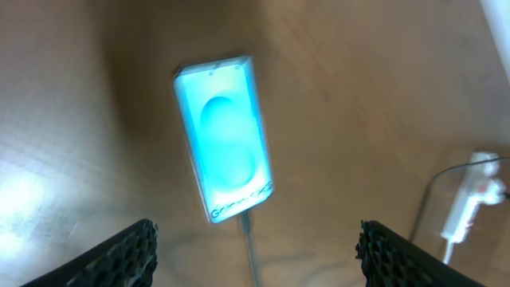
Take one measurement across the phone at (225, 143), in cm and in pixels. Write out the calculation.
Physical span: about 14.8 cm
Opposite edges: (210, 61), (238, 213)
Span in the image = sqrt((238 - 210)^2 + (213 - 61)^2) = 155 px
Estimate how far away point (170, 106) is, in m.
0.215
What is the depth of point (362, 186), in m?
0.376
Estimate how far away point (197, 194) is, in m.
0.242
